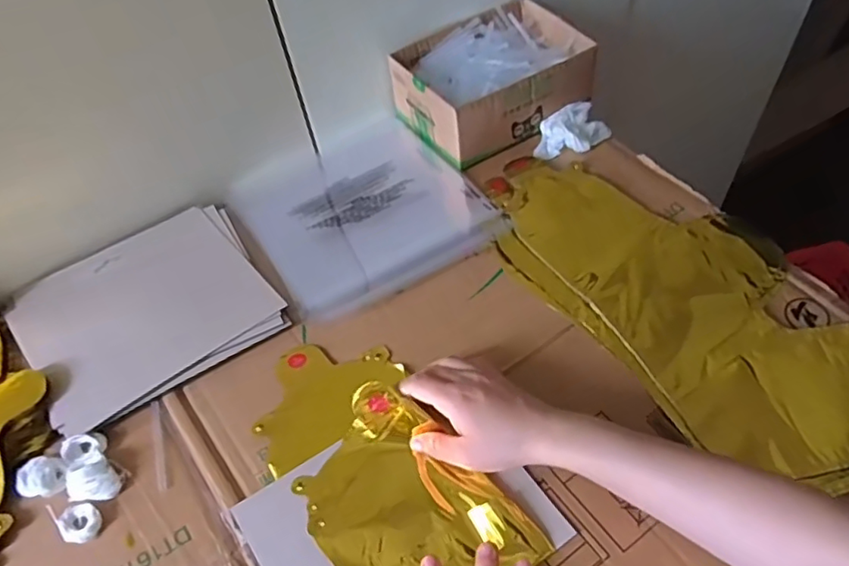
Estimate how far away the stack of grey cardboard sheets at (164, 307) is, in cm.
52.5
